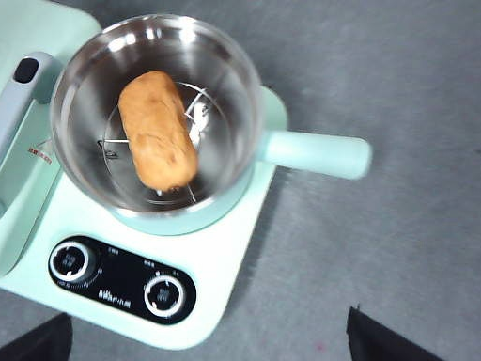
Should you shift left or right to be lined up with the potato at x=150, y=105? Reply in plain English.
Should be left.
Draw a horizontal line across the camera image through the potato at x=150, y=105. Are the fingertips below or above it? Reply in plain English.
In the camera image, the fingertips are below the potato at x=150, y=105.
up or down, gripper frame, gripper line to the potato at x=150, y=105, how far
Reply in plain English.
About 4.1 centimetres up.
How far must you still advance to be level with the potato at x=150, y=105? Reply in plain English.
Still 21.4 centimetres.
